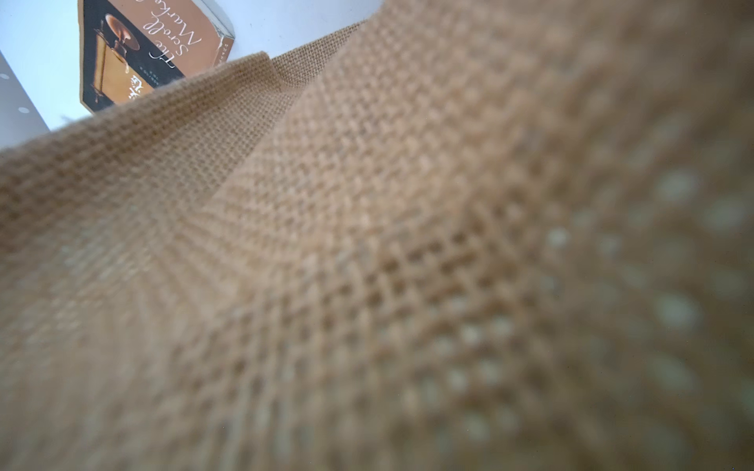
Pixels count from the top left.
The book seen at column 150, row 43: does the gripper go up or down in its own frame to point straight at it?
up
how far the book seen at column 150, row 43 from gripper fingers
374 millimetres
